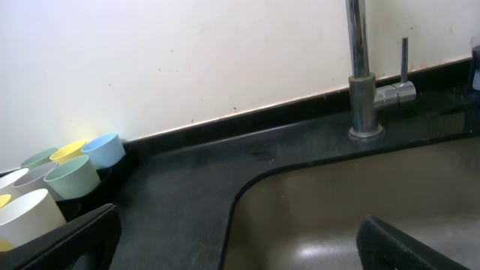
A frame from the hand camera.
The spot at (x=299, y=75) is 0.097 m above the counter.
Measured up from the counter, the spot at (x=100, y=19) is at 0.306 m.
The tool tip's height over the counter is 0.171 m.
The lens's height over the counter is 0.241 m.
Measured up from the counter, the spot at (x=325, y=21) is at 0.181 m.
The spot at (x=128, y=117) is 0.109 m above the counter.
